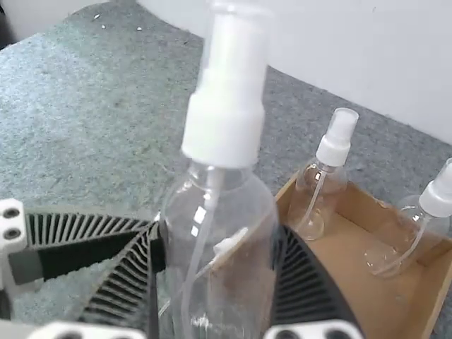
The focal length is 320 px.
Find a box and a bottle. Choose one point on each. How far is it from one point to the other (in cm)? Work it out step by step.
Box: pixel (397, 307), depth ≈ 33.0 cm
Bottle: pixel (320, 183), depth ≈ 30.3 cm
Difference across the image ≈ 15.5 cm
Depth difference = 33.0 - 30.3 = 2.7 cm
Straight-line distance = sqrt(difference across the image^2 + depth difference^2) = sqrt(15.5^2 + 2.7^2) = 15.7 cm
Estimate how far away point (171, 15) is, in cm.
65.5
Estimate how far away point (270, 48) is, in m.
0.563
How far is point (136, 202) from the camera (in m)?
0.389
